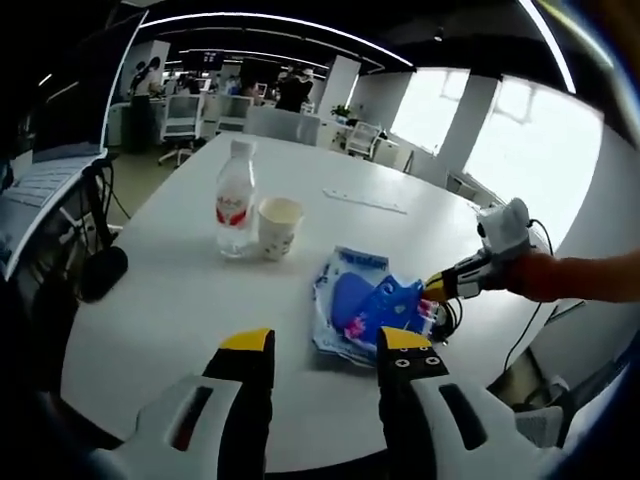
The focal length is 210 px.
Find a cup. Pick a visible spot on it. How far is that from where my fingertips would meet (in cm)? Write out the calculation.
Where the fingertips would meet: at (322, 320), depth ≈ 12.4 cm
Cup: at (278, 214), depth ≈ 31.2 cm
Forward = object depth - fingertip depth = 31.2 - 12.4 = 18.8 cm
Right of the fingertips ≈ -6.9 cm
Down from the fingertips ≈ -8.7 cm
Distance = √(forward² + right² + down²) = √(18.8² + (-6.9)² + (-8.7)²) = 21.8 cm
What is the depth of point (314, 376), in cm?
19.7
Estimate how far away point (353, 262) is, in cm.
36.0
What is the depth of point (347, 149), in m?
3.189
